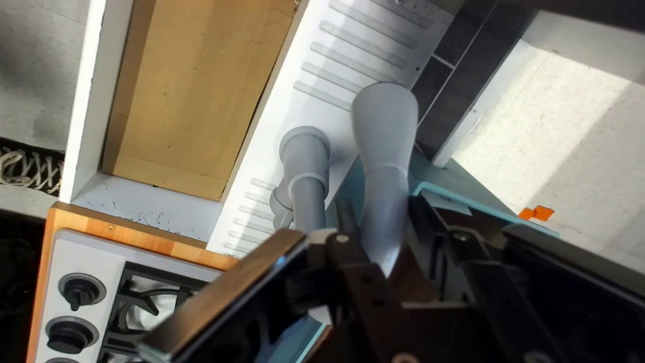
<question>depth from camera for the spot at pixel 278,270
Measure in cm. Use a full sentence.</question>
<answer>The spot at pixel 278,270 appears at a camera distance of 10.7 centimetres.</answer>
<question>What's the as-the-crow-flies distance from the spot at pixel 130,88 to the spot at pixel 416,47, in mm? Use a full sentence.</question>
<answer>In the real scene, the spot at pixel 130,88 and the spot at pixel 416,47 are separated by 307 millimetres, point to point.</answer>
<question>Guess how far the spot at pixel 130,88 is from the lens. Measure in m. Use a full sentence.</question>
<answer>From where the picture was taken, the spot at pixel 130,88 is about 0.409 metres away.</answer>
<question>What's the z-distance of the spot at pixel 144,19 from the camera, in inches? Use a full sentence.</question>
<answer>Relative to the camera, the spot at pixel 144,19 sits at a depth of 14.8 inches.</answer>
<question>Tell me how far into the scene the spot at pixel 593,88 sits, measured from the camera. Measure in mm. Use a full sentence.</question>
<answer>The camera sees the spot at pixel 593,88 at a depth of 925 millimetres.</answer>
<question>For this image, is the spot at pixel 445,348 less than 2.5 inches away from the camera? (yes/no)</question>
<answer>No</answer>
